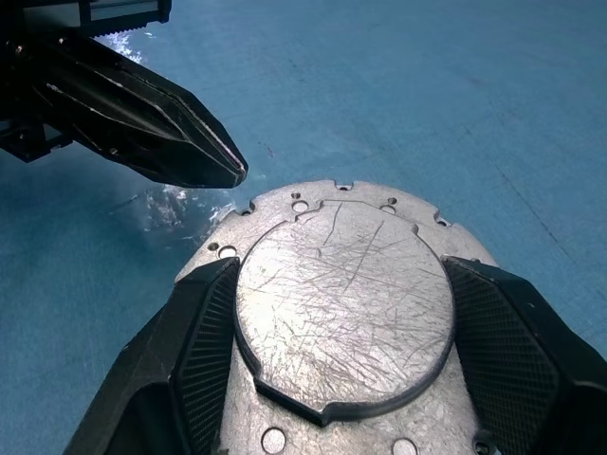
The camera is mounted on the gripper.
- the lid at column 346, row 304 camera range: 0.09 metres.
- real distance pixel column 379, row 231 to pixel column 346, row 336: 0.03 metres.
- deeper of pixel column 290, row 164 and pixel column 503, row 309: Pixel column 290, row 164.
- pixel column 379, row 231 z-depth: 0.10 metres.
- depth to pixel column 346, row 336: 0.09 metres.
